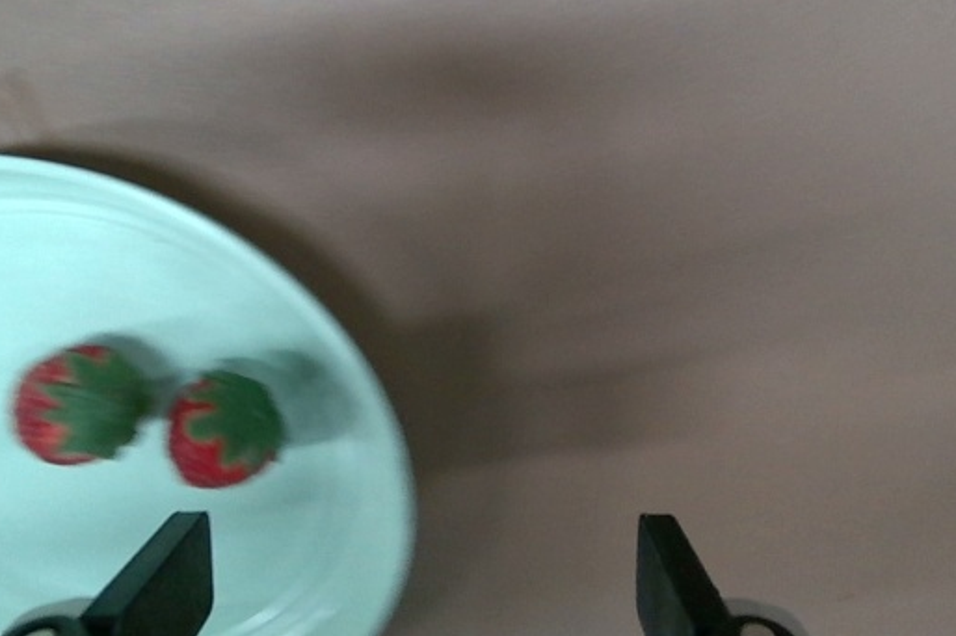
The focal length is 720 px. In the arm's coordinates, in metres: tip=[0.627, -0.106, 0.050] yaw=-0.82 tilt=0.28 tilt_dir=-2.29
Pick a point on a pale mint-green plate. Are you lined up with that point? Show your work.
Pale mint-green plate: pixel (10, 259)
Going straight down, the gripper lands at: (432, 398)
Error right in the picture ≈ -0.110 m
Error up in the picture ≈ 0.051 m
Picture right, in the arm's axes = (cos(yaw), sin(yaw)) = (cos(-0.82), sin(-0.82)) = (0.682, -0.731)
Picture up, in the arm's axes = (-sin(yaw), cos(yaw)) = (0.731, 0.682)
Move = error right * picture right + error up * picture up = -0.110 * (0.682, -0.731) + 0.051 * (0.731, 0.682) = (-0.038, 0.115) m
New position = tip + move = (0.627, -0.106) + (-0.038, 0.115) = (0.589, 0.009) m
Distance to move = sqrt((-0.038)^2 + 0.115^2) = 0.121 m
Lined up (within 0.02 m)? 0.121 >= 0.02, so no
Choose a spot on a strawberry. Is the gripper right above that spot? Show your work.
Strawberry: pixel (225, 417)
Going straight down, the gripper lands at: (432, 398)
Error right in the picture ≈ -0.053 m
Error up in the picture ≈ 0.010 m, after correcting for the viewing angle (in raw pixels, the point is below the landing spot)
Picture right, in the arm's axes = (cos(yaw), sin(yaw)) = (cos(-0.82), sin(-0.82)) = (0.682, -0.731)
Picture up, in the arm's axes = (-sin(yaw), cos(yaw)) = (0.731, 0.682)
Move = error right * picture right + error up * picture up = -0.053 * (0.682, -0.731) + 0.010 * (0.731, 0.682) = (-0.029, 0.046) m
New position = tip + move = (0.627, -0.106) + (-0.029, 0.046) = (0.598, -0.060) m
Distance to move = sqrt((-0.029)^2 + 0.046^2) = 0.054 m
Lined up (within 0.02 m)? 0.054 >= 0.02, so no
